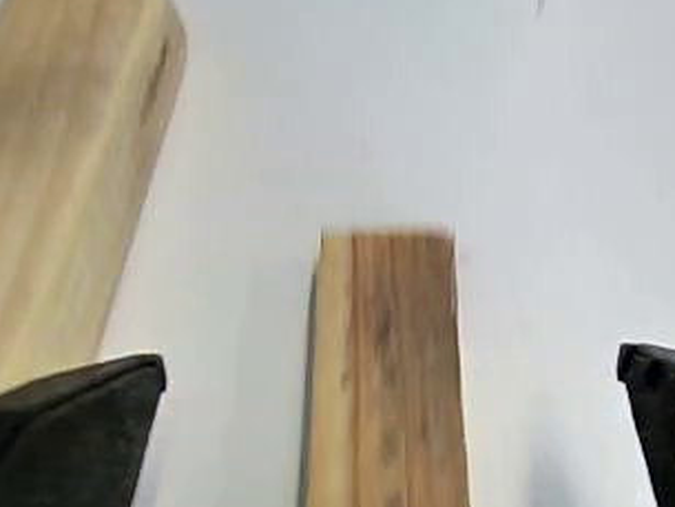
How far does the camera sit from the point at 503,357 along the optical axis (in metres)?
0.124

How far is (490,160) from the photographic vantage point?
15.0 centimetres

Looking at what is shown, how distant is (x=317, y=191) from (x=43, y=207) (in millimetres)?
53

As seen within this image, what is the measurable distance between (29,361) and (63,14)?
83mm

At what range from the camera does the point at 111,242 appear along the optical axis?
139 millimetres

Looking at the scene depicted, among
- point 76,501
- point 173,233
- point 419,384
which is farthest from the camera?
point 173,233

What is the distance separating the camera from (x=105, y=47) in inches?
5.93

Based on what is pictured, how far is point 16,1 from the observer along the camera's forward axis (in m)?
0.162

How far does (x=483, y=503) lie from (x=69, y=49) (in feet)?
0.406

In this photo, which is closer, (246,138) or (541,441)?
(541,441)

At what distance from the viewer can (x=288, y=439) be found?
0.399ft

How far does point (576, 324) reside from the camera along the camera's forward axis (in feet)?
0.414

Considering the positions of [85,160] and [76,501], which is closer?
[76,501]

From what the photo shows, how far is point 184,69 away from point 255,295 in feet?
0.216

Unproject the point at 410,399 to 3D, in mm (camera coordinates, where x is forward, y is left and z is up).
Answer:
(106, -12, -24)

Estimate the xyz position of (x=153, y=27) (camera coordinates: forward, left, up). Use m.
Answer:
(0.156, 0.039, 0.049)

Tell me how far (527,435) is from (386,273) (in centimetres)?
3.9

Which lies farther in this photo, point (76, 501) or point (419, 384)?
point (419, 384)

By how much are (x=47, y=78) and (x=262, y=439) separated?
0.086 meters

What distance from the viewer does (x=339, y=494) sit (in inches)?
3.92

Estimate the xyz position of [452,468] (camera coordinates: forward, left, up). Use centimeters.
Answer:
(9.9, -1.8, -3.3)

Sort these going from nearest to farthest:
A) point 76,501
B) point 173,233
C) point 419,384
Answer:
point 76,501, point 419,384, point 173,233

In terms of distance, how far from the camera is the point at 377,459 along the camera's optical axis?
0.332 feet
